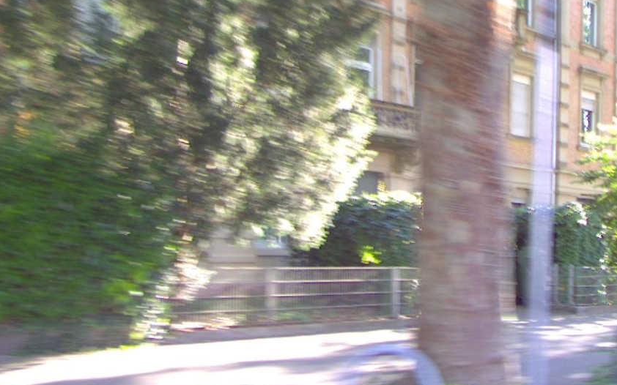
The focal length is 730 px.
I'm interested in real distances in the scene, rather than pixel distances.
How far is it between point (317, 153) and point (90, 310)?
3.90m

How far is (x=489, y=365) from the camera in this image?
837 cm

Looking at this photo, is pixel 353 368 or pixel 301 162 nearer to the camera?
pixel 353 368

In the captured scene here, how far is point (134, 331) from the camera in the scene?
9385 millimetres

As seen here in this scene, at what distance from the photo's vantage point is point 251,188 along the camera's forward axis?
10.5 m

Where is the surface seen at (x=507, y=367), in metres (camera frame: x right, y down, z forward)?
(2.32, 1.97, 8.21)

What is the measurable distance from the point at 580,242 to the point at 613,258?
2.52 meters

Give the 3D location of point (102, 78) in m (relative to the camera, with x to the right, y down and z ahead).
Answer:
(-2.47, -1.30, 9.15)

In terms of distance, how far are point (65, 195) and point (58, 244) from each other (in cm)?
59

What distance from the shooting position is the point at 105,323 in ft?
30.7

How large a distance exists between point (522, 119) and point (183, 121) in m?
16.1

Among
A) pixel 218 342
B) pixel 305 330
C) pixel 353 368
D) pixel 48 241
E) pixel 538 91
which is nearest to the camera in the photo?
pixel 538 91

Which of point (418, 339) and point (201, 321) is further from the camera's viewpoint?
point (201, 321)

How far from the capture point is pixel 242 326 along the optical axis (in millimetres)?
10604

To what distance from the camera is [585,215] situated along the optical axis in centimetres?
1618

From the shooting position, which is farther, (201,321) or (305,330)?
(305,330)

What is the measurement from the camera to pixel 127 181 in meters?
9.42

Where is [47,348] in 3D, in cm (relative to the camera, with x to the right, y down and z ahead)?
(-311, 181, 885)

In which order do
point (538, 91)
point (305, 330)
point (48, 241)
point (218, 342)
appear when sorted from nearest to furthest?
point (538, 91) → point (48, 241) → point (218, 342) → point (305, 330)

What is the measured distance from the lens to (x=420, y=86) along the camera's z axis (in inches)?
176

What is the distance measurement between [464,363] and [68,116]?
588 centimetres

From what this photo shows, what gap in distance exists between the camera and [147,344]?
9.41m

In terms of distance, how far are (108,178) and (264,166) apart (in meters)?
2.31
